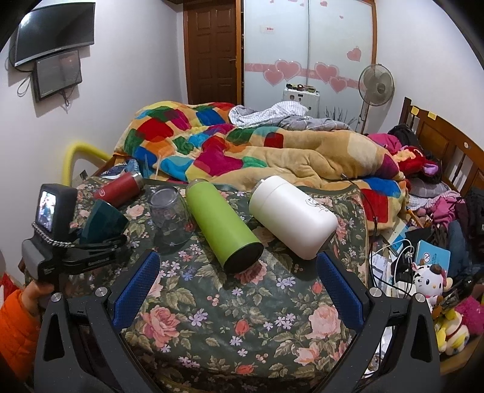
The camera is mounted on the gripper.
Operator: checking depth order, the patchwork blanket seen at <184, 142> or the white bottle seen at <299, 221> nearer the camera? Answer in a sentence.
Robot: Of the patchwork blanket seen at <184, 142> and the white bottle seen at <299, 221>, the camera is closer to the white bottle.
Operator: How far back from the lens is the floral cloth (meters)? Answer in a sentence.
Robot: The floral cloth lies at roughly 0.204 m from the camera.
Operator: Estimate the lime green bottle seen at <237, 248>'s real width, not how big it looks in the image. Measure in meters. Answer in a sentence.
Robot: A gripper closing on the lime green bottle seen at <237, 248> needs an opening of about 0.059 m.
Operator: What's the actual width across the white bottle seen at <299, 221> (meters)? Answer in a sentence.
Robot: To fit around the white bottle seen at <299, 221>, the fingers should spread 0.079 m.
